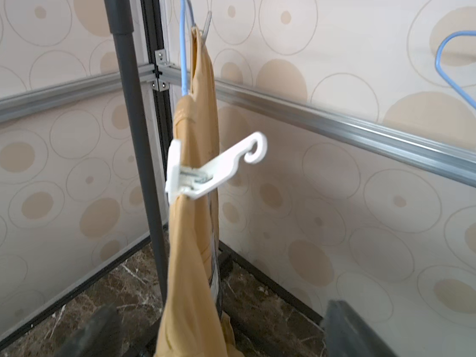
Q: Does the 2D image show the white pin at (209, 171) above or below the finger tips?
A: Above
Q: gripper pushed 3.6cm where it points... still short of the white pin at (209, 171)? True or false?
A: True
